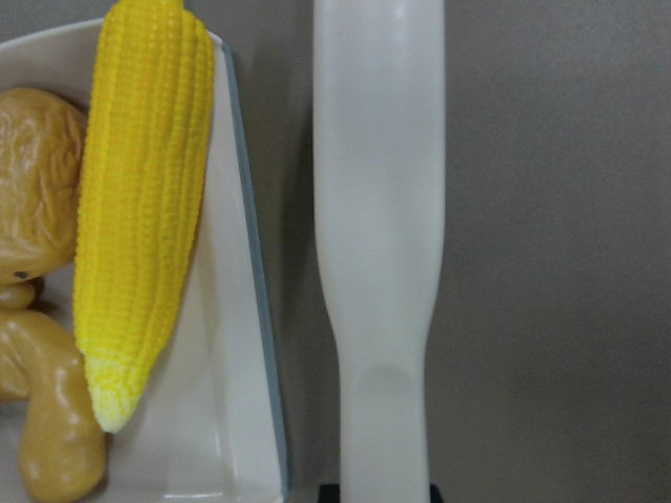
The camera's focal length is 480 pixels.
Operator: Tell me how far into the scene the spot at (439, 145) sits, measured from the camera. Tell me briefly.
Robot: 12.7cm or so.
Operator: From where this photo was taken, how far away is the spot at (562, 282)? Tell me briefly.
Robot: Maybe 20.2cm.
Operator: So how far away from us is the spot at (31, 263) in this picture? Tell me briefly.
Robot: Maybe 21.3cm.
